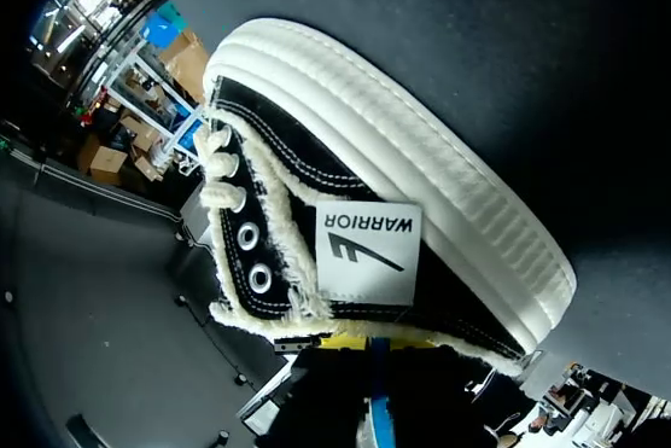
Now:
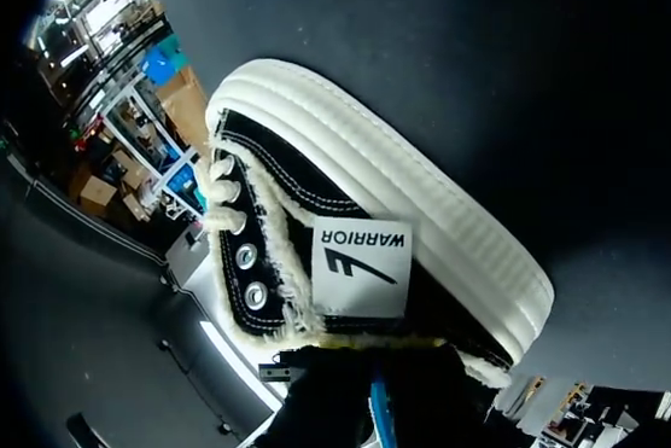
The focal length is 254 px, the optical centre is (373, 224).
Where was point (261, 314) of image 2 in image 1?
[266, 298]
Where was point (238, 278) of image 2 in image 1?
[241, 259]
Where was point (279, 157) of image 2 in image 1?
[276, 127]
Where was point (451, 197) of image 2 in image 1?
[471, 172]
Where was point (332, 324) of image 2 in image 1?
[339, 309]
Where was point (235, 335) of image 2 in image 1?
[242, 318]
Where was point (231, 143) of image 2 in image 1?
[225, 112]
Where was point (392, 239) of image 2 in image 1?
[399, 224]
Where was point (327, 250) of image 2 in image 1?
[331, 235]
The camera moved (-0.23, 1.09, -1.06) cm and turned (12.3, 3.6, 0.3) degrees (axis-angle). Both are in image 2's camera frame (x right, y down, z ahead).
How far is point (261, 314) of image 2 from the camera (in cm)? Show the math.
In image 1: (266, 298)
Lens distortion: too large to triangulate
Depth ≈ 8.7 cm
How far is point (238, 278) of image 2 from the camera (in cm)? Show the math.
In image 1: (241, 259)
Lens distortion: too large to triangulate
Depth ≈ 9.4 cm
